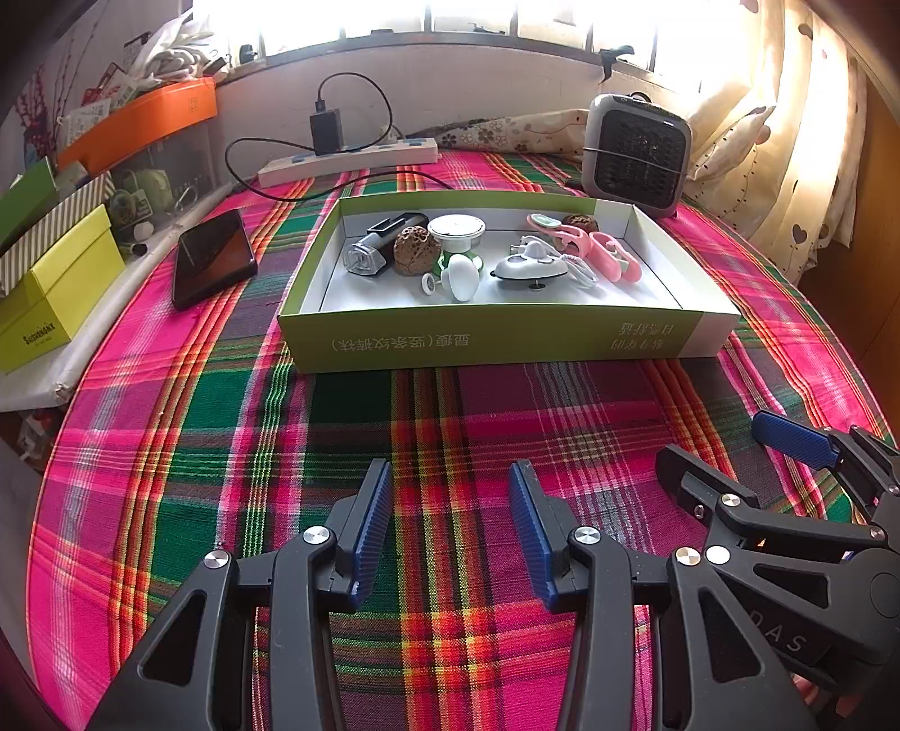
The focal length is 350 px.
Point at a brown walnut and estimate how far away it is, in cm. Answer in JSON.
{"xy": [415, 250], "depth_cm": 19.1}
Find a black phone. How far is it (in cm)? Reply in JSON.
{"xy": [211, 256], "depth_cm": 23.1}
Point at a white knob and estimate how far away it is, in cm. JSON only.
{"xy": [463, 277], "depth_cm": 17.8}
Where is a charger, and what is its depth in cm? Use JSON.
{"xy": [326, 132], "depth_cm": 36.3}
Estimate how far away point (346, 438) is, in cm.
13.9
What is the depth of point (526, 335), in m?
0.148
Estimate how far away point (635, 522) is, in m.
0.114
